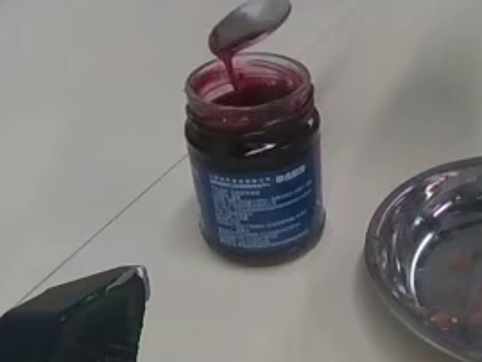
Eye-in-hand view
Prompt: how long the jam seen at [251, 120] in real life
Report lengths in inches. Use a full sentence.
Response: The estimate for the length of the jam seen at [251, 120] is 3.5 in.

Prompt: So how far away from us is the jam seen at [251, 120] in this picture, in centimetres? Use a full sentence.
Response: Looking through the camera, the jam seen at [251, 120] is about 27.0 cm away.

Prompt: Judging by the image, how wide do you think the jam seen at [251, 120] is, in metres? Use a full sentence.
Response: A gripper closing on the jam seen at [251, 120] needs an opening of about 0.052 m.

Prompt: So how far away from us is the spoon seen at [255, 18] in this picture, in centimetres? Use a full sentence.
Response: The camera sees the spoon seen at [255, 18] at a depth of 29.6 cm.

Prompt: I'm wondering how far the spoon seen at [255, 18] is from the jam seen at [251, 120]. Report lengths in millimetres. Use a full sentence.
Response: The segment joining the jam seen at [251, 120] and the spoon seen at [255, 18] has a length of 53 mm.

